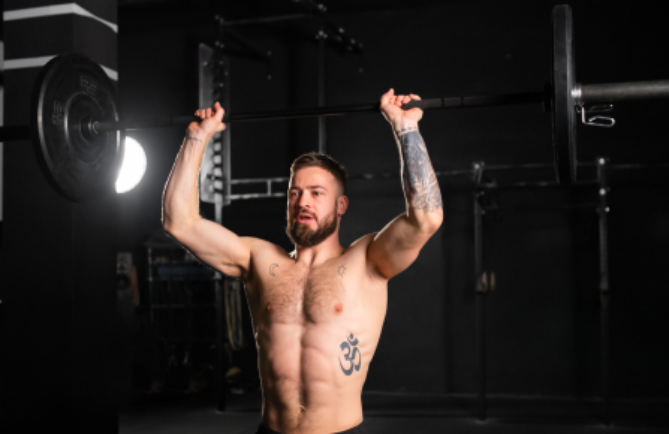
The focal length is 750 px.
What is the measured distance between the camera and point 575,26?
242 inches

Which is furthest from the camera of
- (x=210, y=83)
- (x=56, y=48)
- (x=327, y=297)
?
(x=210, y=83)

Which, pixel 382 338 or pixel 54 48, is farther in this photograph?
pixel 382 338

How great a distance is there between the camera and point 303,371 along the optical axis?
209 centimetres

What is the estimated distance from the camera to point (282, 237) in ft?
22.1

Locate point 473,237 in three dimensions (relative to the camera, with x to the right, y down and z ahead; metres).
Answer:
(1.16, 0.17, 6.27)

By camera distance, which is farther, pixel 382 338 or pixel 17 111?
pixel 382 338

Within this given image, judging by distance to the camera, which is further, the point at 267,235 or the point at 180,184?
the point at 267,235

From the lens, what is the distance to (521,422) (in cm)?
519

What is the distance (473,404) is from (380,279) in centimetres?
400

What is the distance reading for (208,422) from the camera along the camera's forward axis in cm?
540

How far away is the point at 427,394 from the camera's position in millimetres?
6258

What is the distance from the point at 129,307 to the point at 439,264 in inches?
102

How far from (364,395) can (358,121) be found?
2.38m

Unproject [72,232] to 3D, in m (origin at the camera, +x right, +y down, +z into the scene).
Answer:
(-1.14, 0.07, 3.30)

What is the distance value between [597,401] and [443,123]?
2575mm

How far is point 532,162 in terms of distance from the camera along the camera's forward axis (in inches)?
245

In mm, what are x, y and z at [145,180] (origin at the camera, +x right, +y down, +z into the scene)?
(-1759, -341, 7061)

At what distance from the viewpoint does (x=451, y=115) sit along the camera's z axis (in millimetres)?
6367

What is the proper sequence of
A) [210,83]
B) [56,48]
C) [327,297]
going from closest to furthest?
[327,297] < [56,48] < [210,83]

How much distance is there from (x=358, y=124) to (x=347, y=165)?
1.21ft

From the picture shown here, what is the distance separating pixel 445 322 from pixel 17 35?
4.06m

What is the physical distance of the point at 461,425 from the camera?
516 cm
